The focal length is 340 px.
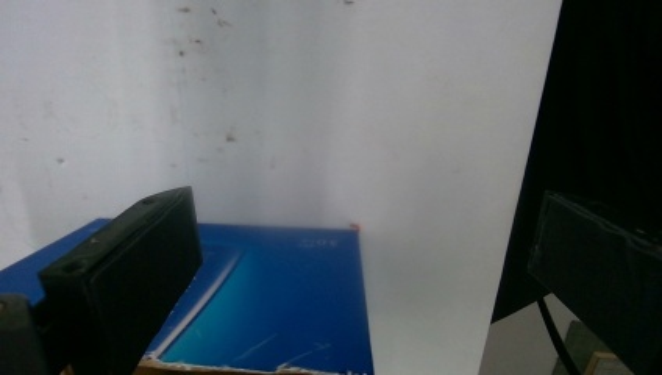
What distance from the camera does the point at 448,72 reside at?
272 millimetres

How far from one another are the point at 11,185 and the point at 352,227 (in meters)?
0.314

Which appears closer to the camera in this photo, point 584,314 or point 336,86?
point 584,314

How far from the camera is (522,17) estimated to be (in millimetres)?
259

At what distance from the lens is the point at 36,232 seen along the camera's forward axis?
32.3cm

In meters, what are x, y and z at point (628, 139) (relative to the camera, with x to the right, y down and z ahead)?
(0.315, -0.051, 0.357)

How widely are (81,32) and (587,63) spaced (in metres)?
0.443

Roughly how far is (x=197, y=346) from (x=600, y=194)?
16.77 inches

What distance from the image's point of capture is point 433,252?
0.323 metres

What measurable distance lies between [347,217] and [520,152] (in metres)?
0.161

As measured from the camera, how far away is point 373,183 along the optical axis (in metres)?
0.302

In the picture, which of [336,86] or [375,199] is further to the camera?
[375,199]

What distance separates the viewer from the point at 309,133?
288 mm

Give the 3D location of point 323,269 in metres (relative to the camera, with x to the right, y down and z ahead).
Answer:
(-0.005, 0.060, 0.249)

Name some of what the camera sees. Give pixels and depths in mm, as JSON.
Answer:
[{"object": "blue box", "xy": [297, 305], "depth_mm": 209}]

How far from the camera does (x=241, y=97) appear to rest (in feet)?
0.918

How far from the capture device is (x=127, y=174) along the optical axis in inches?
11.92
